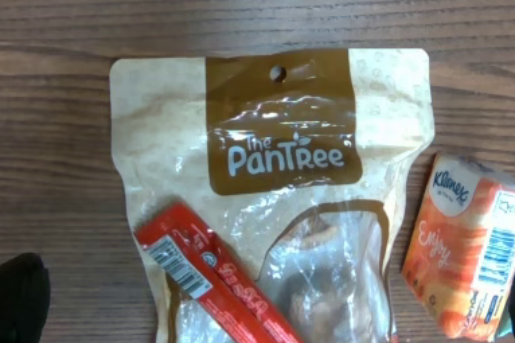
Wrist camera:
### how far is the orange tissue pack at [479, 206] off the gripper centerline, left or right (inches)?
right: 3.6 in

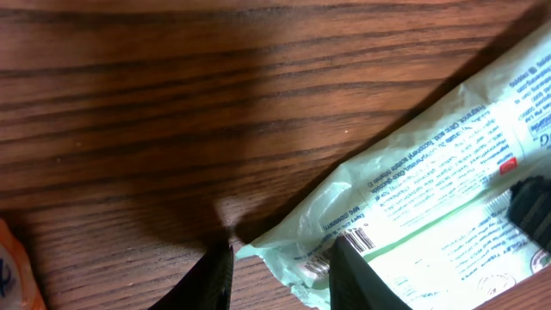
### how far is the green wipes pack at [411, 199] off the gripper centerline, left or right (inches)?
right: 1.8 in

